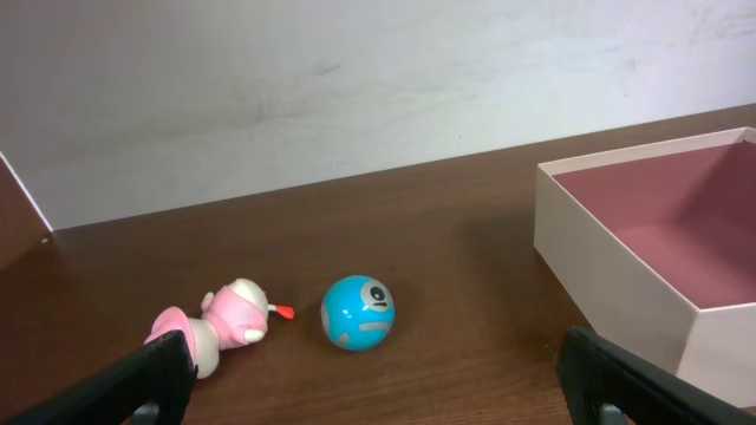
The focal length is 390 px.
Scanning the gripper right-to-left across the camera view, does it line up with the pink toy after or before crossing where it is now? After.
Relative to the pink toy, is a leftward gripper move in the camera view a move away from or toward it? Toward.
